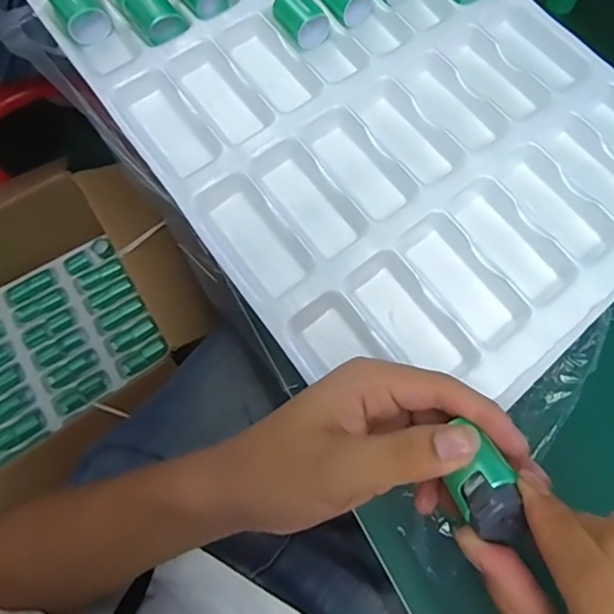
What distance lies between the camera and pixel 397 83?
35.0 centimetres

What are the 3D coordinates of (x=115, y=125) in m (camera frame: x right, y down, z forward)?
(-0.132, -0.130, 0.360)

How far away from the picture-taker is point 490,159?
1.059ft

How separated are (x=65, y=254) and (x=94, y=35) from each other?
0.643 m

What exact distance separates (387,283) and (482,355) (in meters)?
0.077

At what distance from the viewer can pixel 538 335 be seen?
288mm

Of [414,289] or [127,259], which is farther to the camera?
[127,259]

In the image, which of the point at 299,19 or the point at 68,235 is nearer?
the point at 299,19

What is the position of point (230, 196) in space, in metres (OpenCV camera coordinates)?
(-0.051, -0.079, 0.348)

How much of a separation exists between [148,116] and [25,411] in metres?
0.705

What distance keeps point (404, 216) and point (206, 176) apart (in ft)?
0.451

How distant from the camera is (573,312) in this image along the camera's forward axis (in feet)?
0.950

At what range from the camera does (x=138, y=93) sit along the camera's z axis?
1.218 feet

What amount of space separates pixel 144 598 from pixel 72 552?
11.0 centimetres

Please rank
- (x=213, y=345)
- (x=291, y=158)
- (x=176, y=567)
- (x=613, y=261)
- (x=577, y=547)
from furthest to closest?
(x=213, y=345)
(x=176, y=567)
(x=291, y=158)
(x=613, y=261)
(x=577, y=547)

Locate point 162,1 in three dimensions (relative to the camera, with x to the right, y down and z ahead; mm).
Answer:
(-108, -234, 372)

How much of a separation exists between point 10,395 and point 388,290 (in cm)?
80.9

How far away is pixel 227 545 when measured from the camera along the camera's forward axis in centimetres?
44.8

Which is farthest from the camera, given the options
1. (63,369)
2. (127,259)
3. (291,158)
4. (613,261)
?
(63,369)

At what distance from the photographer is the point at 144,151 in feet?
1.152

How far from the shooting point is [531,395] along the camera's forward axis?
0.324m

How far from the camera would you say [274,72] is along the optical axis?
389 millimetres
